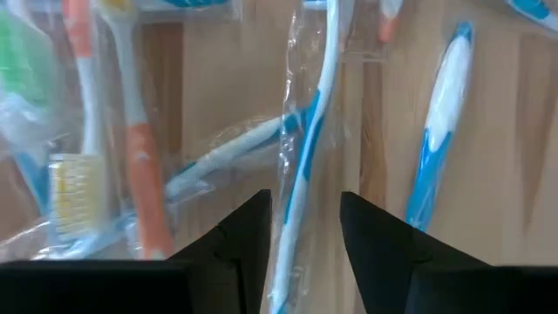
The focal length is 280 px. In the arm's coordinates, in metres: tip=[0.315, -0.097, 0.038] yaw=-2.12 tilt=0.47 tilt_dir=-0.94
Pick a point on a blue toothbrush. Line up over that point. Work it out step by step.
Blue toothbrush: pixel (307, 149)
Spot straight below the gripper: (292, 204)
Error right in the picture ≈ 0.006 m
Error up in the picture ≈ 0.025 m
Picture right, in the arm's axes = (cos(yaw), sin(yaw)) = (cos(-2.12), sin(-2.12)) = (-0.522, -0.853)
Picture up, in the arm's axes = (-sin(yaw), cos(yaw)) = (0.853, -0.522)
Move = error right * picture right + error up * picture up = 0.006 * (-0.522, -0.853) + 0.025 * (0.853, -0.522) = (0.018, -0.018) m
Target = tip + move = (0.315, -0.097) + (0.018, -0.018) = (0.333, -0.115) m
Length of the move = sqrt(0.018^2 + (-0.018)^2) = 0.025 m
Lined up before the move (within 0.02 m)? 0.025 >= 0.02, so no
